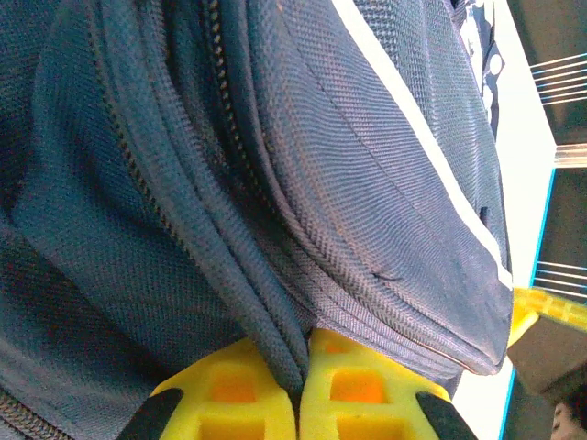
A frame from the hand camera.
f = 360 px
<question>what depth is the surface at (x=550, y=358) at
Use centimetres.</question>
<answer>24.5 centimetres.</answer>
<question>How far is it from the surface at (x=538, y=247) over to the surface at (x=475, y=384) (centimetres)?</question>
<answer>38.1 centimetres.</answer>
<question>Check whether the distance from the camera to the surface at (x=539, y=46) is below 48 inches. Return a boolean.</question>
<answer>True</answer>
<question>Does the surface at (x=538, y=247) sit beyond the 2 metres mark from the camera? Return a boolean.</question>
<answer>False</answer>
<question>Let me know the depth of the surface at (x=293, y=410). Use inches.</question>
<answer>2.5 inches.</answer>
